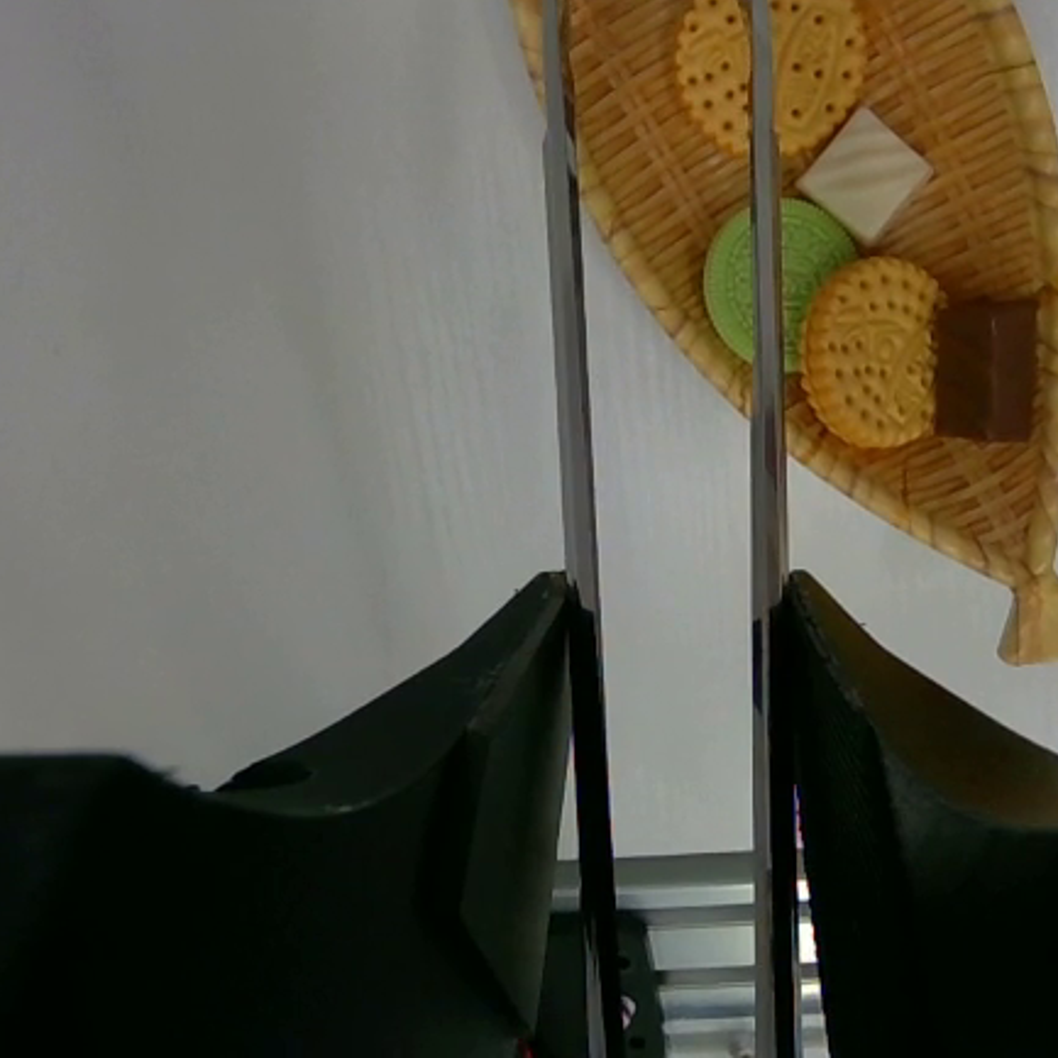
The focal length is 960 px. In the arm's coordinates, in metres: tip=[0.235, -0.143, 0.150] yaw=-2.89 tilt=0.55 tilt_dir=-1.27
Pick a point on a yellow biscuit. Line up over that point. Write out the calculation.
Yellow biscuit: pixel (868, 355)
Spot straight below the gripper: (693, 391)
Gap right in the picture ~ 0.045 m
Gap up in the picture ~ 0.017 m
Picture right, in the arm's axes = (cos(yaw), sin(yaw)) = (cos(-2.89), sin(-2.89)) = (-0.969, -0.249)
Picture up, in the arm's axes = (-sin(yaw), cos(yaw)) = (0.249, -0.969)
Move = gap right * picture right + gap up * picture up = 0.045 * (-0.969, -0.249) + 0.017 * (0.249, -0.969) = (-0.039, -0.028) m
Goal = tip + move = (0.235, -0.143) + (-0.039, -0.028) = (0.196, -0.171) m
Distance to move = sqrt((-0.039)**2 + (-0.028)**2) = 0.048 m
Lined up before the move (within 0.02 m)? 0.048 >= 0.02, so no
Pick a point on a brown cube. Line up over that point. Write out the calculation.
Brown cube: pixel (983, 335)
Spot straight below the gripper: (693, 391)
Gap right in the picture ~ 0.074 m
Gap up in the picture ~ 0.022 m
Picture right, in the arm's axes = (cos(yaw), sin(yaw)) = (cos(-2.89), sin(-2.89)) = (-0.969, -0.249)
Picture up, in the arm's axes = (-sin(yaw), cos(yaw)) = (0.249, -0.969)
Move = gap right * picture right + gap up * picture up = 0.074 * (-0.969, -0.249) + 0.022 * (0.249, -0.969) = (-0.066, -0.040) m
Goal = tip + move = (0.235, -0.143) + (-0.066, -0.040) = (0.169, -0.183) m
Distance to move = sqrt((-0.066)**2 + (-0.040)**2) = 0.077 m
Lined up before the move (within 0.02 m)? 0.077 >= 0.02, so no
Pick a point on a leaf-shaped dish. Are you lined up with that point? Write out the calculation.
Leaf-shaped dish: pixel (951, 67)
Spot straight below the gripper: (693, 391)
Gap right in the picture ~ 0.063 m
Gap up in the picture ~ 0.086 m
Picture right, in the arm's axes = (cos(yaw), sin(yaw)) = (cos(-2.89), sin(-2.89)) = (-0.969, -0.249)
Picture up, in the arm's axes = (-sin(yaw), cos(yaw)) = (0.249, -0.969)
Move = gap right * picture right + gap up * picture up = 0.063 * (-0.969, -0.249) + 0.086 * (0.249, -0.969) = (-0.040, -0.099) m
Goal = tip + move = (0.235, -0.143) + (-0.040, -0.099) = (0.195, -0.242) m
Distance to move = sqrt((-0.040)**2 + (-0.099)**2) = 0.107 m
Lined up (within 0.02 m)? 0.107 >= 0.02, so no
